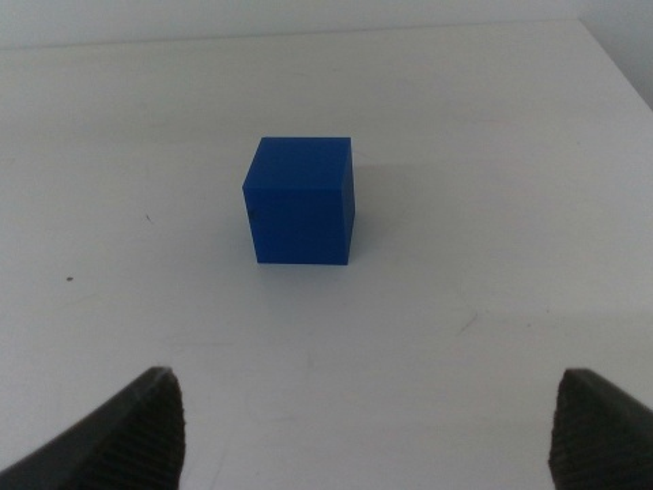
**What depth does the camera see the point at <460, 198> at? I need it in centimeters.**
I'd say 37.5 centimeters.

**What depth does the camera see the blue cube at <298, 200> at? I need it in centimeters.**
I'd say 31.1 centimeters.

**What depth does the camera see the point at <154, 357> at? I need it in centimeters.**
I'd say 29.1 centimeters.

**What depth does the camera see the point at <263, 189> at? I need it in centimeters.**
I'd say 30.9 centimeters.

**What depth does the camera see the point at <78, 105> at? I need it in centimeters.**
I'd say 51.8 centimeters.

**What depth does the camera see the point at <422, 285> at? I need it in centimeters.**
I'd say 31.7 centimeters.

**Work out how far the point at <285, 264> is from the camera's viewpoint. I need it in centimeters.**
It's roughly 33.8 centimeters from the lens.

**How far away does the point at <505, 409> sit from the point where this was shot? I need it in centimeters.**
Close to 25.4 centimeters.

